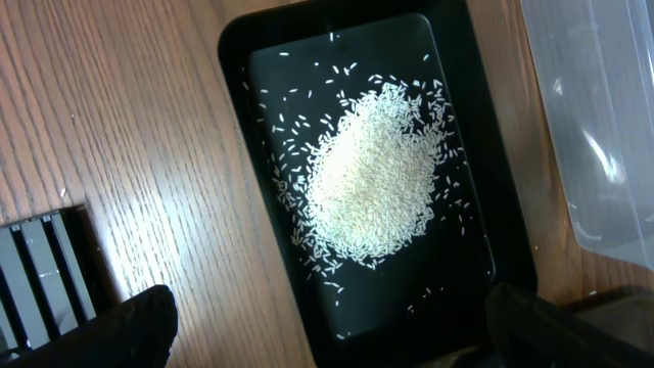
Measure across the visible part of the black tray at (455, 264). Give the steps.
Actual size ≈ 19.1 cm
Edges: (267, 206), (501, 144)
Size in the image = √((501 - 267)² + (206 - 144)²) = 242 px
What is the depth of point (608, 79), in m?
0.241
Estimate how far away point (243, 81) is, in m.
0.260
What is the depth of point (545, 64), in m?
0.288
